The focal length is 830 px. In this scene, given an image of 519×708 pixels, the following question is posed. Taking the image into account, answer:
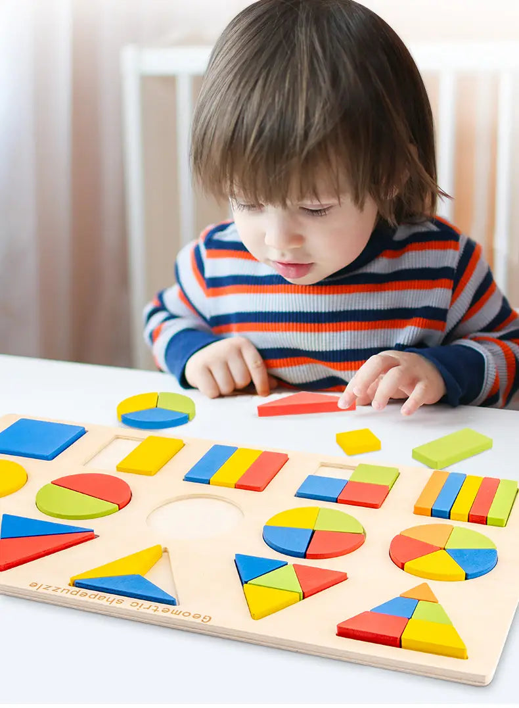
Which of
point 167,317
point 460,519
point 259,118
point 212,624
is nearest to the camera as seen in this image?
point 212,624

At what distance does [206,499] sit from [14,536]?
0.12 meters

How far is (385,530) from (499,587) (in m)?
0.08

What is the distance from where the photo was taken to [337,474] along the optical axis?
58 centimetres

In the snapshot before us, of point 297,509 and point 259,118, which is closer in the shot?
point 297,509

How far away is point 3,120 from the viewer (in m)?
1.41

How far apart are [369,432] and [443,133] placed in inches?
32.2

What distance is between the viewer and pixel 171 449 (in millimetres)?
602

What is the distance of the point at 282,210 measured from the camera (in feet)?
2.23

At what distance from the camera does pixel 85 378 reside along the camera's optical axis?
0.80 meters

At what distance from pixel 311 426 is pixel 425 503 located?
18 centimetres

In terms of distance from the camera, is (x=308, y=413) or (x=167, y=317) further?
(x=167, y=317)

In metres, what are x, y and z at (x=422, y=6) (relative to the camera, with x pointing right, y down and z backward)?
(0.29, -0.62, -1.50)

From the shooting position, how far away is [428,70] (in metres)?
1.38

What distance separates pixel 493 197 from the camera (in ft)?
5.21

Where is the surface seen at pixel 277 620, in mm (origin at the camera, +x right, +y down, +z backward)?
(9, 131, -409)

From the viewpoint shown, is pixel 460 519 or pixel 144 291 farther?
pixel 144 291

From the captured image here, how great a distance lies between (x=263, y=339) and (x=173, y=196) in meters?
0.82

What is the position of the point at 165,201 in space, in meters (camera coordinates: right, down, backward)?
(-0.18, -0.30, -1.62)

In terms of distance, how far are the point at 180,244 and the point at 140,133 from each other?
284 millimetres

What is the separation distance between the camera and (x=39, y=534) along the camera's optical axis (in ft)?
1.59

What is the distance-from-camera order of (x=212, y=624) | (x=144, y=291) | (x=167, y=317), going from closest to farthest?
(x=212, y=624) < (x=167, y=317) < (x=144, y=291)

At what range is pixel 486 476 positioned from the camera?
59 cm
